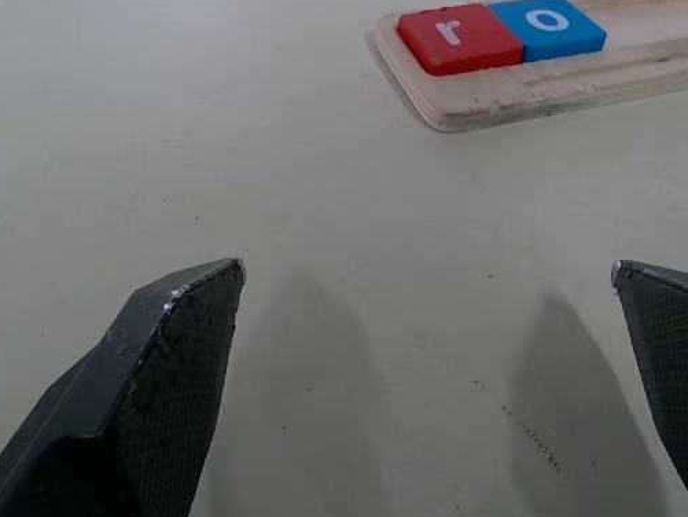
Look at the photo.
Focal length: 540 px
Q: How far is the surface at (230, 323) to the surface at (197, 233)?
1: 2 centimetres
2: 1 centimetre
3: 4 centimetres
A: 3: 4 centimetres
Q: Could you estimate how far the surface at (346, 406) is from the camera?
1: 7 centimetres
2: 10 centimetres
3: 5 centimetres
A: 2: 10 centimetres
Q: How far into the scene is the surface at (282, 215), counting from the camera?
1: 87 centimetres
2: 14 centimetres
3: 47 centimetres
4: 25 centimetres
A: 2: 14 centimetres
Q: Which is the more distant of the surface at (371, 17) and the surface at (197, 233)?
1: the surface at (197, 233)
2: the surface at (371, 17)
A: 2: the surface at (371, 17)
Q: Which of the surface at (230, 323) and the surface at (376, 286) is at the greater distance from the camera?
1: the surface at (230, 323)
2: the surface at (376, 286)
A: 2: the surface at (376, 286)
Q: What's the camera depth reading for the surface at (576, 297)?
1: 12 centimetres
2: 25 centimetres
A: 1: 12 centimetres
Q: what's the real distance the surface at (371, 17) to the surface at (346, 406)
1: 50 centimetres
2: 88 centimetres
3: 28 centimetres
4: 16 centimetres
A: 4: 16 centimetres
